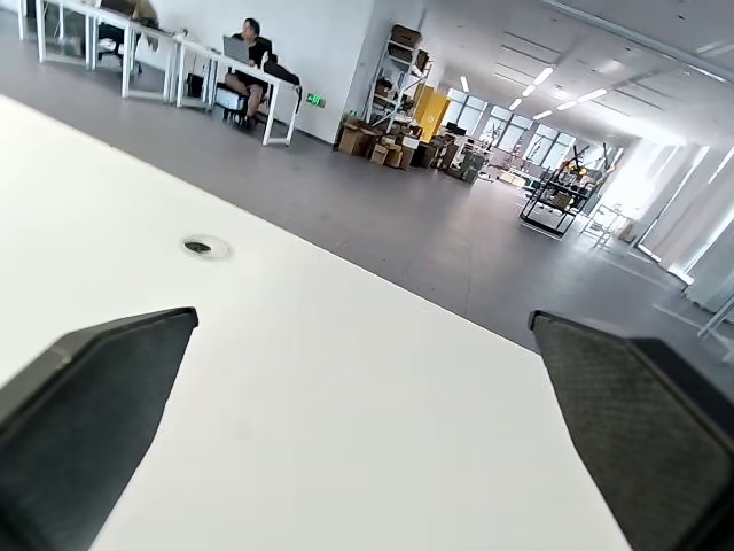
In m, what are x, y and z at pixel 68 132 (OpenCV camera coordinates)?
(-0.480, -0.262, 0.556)

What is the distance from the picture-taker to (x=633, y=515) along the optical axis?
0.061 m

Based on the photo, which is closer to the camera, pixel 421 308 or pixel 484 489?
pixel 484 489

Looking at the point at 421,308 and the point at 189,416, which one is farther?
the point at 421,308

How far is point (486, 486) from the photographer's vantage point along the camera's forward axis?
263 mm

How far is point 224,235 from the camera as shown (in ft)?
1.458

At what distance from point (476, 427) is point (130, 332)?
0.302 metres

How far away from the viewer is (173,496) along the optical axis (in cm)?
18.6

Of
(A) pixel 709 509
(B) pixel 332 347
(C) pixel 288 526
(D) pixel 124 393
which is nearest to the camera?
(A) pixel 709 509

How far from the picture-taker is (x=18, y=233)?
320 mm

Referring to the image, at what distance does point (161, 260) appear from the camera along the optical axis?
14.15 inches

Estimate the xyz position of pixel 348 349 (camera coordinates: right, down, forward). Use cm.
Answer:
(-1.8, 5.4, 34.1)

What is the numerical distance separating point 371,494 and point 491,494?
0.097 meters

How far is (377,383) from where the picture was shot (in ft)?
1.032

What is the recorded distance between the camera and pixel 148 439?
78 millimetres

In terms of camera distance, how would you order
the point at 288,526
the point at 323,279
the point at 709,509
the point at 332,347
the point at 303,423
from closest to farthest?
the point at 709,509, the point at 288,526, the point at 303,423, the point at 332,347, the point at 323,279

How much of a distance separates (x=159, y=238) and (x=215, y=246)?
0.186ft

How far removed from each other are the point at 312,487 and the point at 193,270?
252mm

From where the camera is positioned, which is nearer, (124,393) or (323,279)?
(124,393)

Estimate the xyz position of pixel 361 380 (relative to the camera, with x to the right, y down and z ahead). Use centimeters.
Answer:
(-0.4, 7.6, 31.0)

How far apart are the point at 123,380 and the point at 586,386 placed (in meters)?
0.095

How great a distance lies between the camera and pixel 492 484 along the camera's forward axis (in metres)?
0.265

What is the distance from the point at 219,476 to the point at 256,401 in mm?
60
